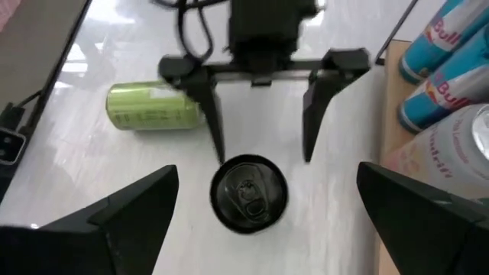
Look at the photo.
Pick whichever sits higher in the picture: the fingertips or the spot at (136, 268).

The fingertips.

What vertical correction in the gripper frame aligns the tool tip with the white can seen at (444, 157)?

Down: 22 mm.

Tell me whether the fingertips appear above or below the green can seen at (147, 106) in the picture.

Below.

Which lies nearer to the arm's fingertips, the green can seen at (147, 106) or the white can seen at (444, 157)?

The white can.

